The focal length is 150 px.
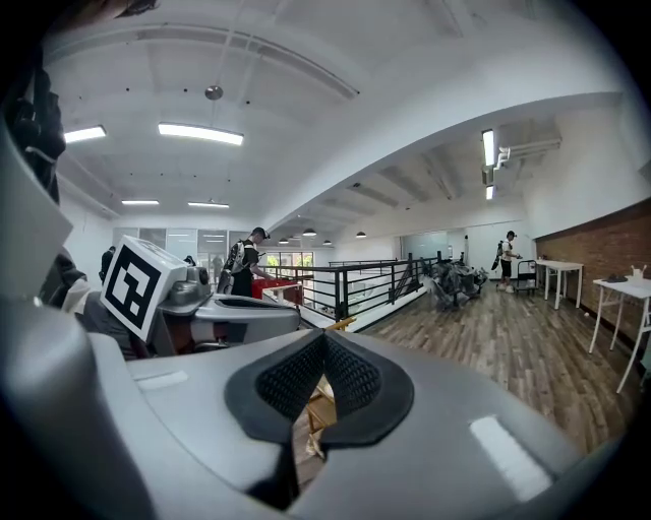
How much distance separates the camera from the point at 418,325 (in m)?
2.091

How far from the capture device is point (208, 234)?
4634mm

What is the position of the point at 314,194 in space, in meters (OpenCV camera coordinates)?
(-0.187, -0.969, 2.408)

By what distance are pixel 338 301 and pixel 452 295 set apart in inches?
88.70

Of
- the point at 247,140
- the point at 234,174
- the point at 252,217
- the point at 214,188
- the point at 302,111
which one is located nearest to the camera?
the point at 302,111

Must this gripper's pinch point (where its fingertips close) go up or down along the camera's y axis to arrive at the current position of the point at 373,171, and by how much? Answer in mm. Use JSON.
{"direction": "up", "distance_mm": 1028}

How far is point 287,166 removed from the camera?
3390 millimetres

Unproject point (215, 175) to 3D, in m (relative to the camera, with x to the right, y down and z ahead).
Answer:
(-3.212, -2.277, 3.589)

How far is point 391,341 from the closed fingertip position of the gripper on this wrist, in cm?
217.7

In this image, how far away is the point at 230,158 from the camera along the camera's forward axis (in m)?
3.054

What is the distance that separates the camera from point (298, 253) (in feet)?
19.607

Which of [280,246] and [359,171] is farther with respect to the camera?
[280,246]

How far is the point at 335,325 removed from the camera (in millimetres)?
681

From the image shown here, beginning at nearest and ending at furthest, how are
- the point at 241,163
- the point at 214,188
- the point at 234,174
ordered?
the point at 241,163 → the point at 234,174 → the point at 214,188

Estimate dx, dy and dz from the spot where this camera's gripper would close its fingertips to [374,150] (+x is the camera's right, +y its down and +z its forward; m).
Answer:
(0.539, -1.185, 1.355)

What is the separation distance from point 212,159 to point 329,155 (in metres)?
3.089

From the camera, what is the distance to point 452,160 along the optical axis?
280.9 cm

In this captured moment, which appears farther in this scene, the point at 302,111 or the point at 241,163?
the point at 241,163

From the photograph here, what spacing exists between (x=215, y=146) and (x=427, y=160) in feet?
15.818

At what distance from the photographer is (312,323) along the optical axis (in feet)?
7.733

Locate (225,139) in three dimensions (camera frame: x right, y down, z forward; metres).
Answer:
(-1.383, -1.567, 1.589)

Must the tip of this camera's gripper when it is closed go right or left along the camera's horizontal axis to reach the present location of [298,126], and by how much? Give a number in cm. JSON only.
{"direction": "left", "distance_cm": 51.2}

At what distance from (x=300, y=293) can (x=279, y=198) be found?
2749 millimetres

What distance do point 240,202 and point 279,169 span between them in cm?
236.4

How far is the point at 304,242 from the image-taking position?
596.9 cm

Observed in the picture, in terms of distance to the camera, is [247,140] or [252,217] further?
[252,217]

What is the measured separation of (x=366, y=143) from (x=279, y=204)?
2804 mm
